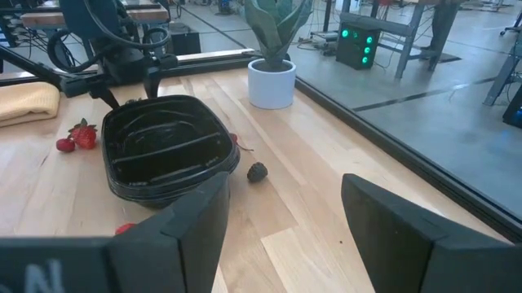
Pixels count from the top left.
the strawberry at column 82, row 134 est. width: 3.9 centimeters
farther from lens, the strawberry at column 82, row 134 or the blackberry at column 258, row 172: the strawberry
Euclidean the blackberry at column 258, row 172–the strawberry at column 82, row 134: 28.0 centimeters
